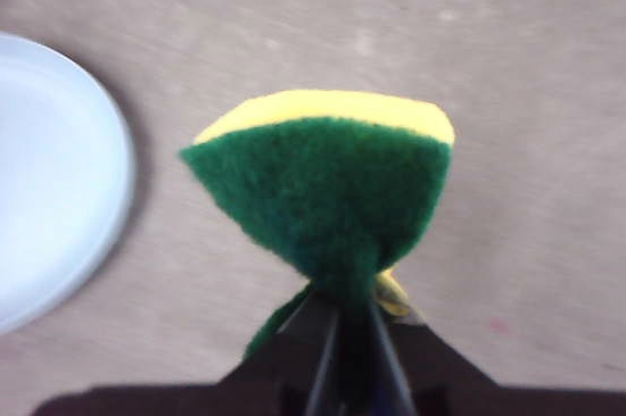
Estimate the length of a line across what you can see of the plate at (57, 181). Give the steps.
Physical size ≈ 16.2 cm
Opposite edges: (57, 52), (57, 304)
Apparent size = 304 − 52 = 252 px
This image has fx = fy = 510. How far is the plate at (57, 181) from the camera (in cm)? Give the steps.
Depth = focal length × physical size / apparent size = 510 × 16.2 / 252 = 32.8 cm
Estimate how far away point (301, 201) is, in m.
0.113
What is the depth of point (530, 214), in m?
0.403
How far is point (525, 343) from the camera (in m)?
0.367
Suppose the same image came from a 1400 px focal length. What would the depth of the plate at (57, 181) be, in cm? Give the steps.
Depth = focal length × physical size / apparent size = 1400 × 16.2 / 252 = 90.0 cm
